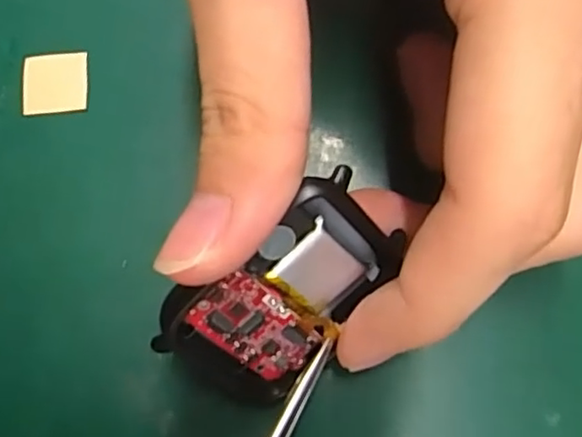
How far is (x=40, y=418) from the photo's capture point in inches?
5.28

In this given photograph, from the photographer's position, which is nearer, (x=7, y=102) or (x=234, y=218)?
(x=234, y=218)

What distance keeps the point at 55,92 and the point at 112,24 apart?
0.072 ft

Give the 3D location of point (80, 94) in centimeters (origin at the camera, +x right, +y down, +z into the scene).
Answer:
(-5.1, -3.0, 15.1)

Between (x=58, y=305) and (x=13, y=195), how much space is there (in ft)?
0.10

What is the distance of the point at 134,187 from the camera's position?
5.73 inches

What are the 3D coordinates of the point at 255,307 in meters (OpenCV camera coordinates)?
(-0.007, 0.017, 0.120)

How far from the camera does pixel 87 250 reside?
0.14 metres

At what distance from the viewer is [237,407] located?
5.30 inches

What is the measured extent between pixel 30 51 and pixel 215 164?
0.255 feet

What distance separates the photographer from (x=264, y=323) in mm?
123

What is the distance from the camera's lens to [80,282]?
0.14m

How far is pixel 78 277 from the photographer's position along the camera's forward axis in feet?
0.46

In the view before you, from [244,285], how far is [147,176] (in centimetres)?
4.5

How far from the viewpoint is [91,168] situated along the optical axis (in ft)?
0.48

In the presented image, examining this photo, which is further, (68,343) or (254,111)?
(68,343)

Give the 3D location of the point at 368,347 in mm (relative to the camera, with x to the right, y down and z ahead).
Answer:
(15, 25, 118)

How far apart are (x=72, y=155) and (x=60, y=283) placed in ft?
0.10

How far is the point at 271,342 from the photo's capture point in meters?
0.12
